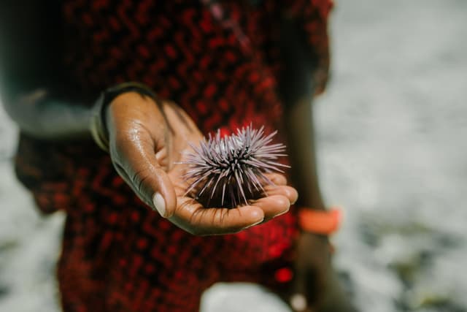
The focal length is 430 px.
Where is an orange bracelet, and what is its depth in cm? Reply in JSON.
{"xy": [319, 221], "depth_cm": 64.8}
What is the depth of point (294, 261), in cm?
66.3
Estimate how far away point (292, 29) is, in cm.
58.4
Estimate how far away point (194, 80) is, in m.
0.505
